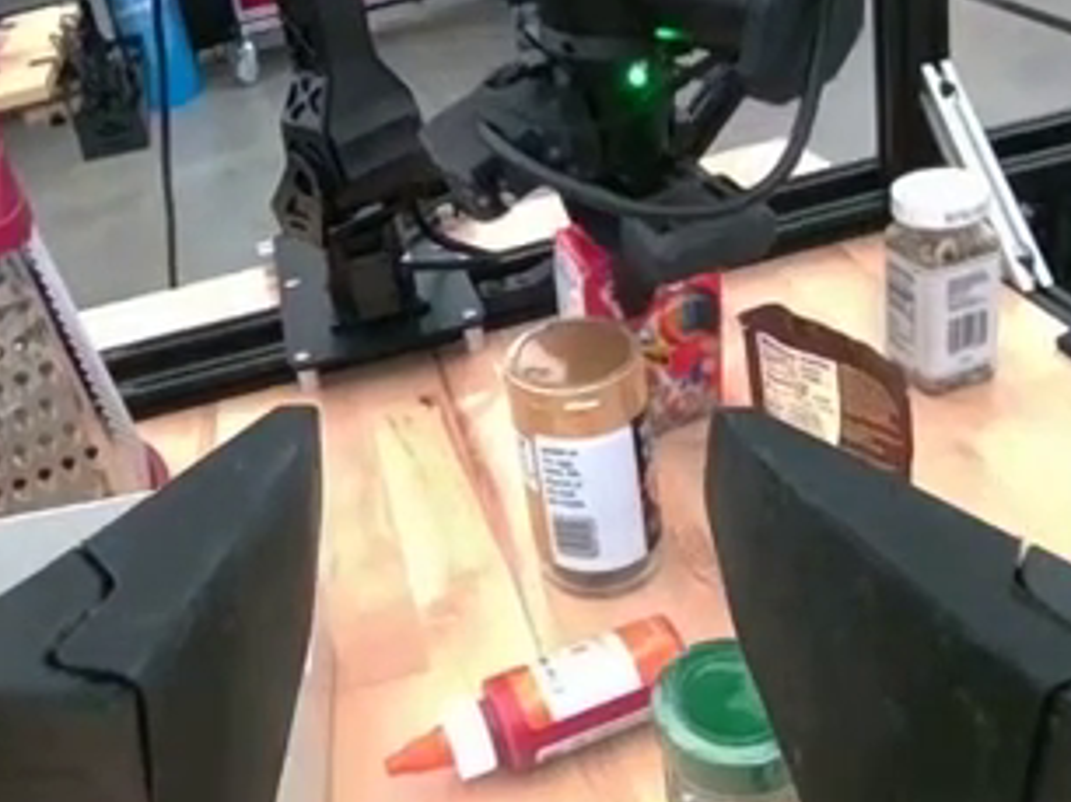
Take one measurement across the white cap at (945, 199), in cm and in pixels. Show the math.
Actual size ≈ 4.5 cm
Opposite edges: (890, 199), (988, 199)
Apparent size = 988 − 890 = 98 px
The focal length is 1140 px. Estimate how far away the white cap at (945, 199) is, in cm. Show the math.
Depth = focal length × actual size ÷ apparent size = 1140 × 4.5 ÷ 98 = 52.3 cm
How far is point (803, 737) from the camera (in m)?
0.087
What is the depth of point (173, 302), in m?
0.840
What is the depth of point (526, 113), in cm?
48.3
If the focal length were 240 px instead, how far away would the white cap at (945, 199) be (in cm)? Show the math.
Depth = focal length × actual size ÷ apparent size = 240 × 4.5 ÷ 98 = 11.0 cm
